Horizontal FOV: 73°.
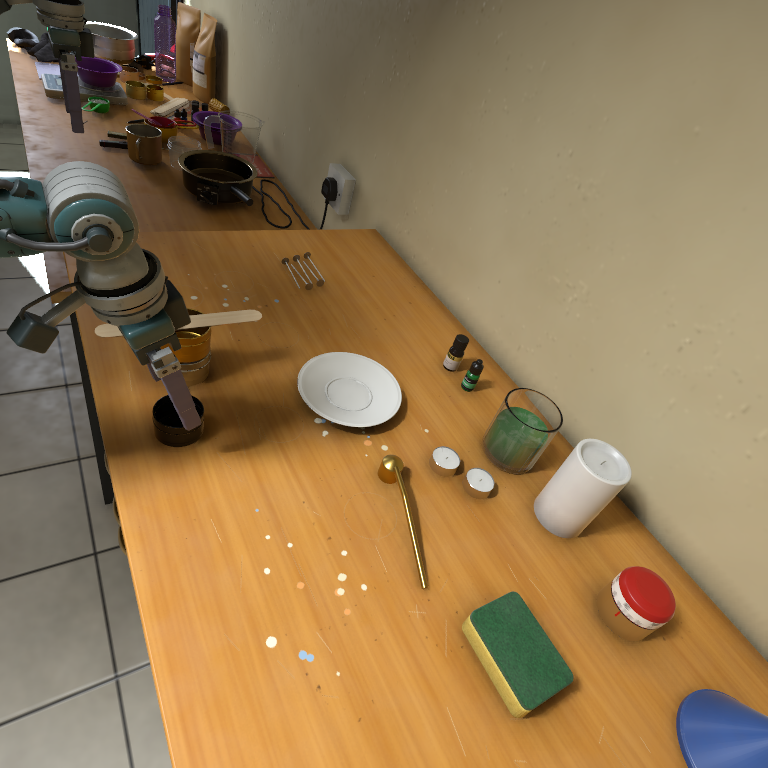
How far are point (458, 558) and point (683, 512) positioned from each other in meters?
0.303

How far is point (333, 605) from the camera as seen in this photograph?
0.512m

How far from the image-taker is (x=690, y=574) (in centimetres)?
65.6

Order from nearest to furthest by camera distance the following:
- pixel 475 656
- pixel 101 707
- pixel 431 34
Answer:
pixel 475 656 < pixel 431 34 < pixel 101 707

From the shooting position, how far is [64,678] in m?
1.153

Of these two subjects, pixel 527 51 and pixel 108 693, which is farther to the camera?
pixel 108 693

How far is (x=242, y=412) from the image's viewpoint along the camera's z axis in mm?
664

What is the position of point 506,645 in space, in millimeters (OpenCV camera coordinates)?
(118, 251, 493)

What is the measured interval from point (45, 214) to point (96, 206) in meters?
0.034

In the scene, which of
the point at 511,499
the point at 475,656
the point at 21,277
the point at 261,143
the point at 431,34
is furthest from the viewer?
the point at 21,277

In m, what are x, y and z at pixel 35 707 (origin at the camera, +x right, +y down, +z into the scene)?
(-0.749, 0.696, 1.104)

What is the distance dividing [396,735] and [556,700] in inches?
6.56

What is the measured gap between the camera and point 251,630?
47.6 cm

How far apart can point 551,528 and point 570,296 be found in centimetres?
32.8

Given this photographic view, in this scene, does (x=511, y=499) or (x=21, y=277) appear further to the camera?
(x=21, y=277)

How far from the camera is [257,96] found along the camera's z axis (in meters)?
1.613

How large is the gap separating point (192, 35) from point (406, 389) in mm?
1850

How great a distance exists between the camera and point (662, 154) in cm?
60.1

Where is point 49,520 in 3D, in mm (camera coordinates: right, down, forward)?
(-911, 372, 1399)

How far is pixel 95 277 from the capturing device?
40.3 cm

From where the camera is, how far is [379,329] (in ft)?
2.866

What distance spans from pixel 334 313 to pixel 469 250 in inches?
10.39

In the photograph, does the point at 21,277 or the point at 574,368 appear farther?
the point at 21,277
